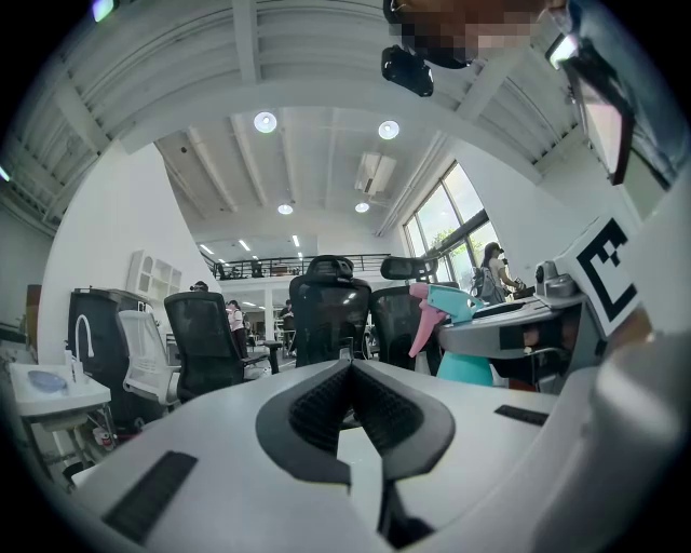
Compare the spot at (410, 213) with the spot at (455, 218): which one is closer to the camera?
spot at (455, 218)
What is the distance between the camera and the spot at (441, 202) in feet? Roughly is fine. Digits only.
13
Measured from the camera, is the spot at (344, 151) farther than the spot at (465, 216)? Write 1 for yes and 0 for no.
1
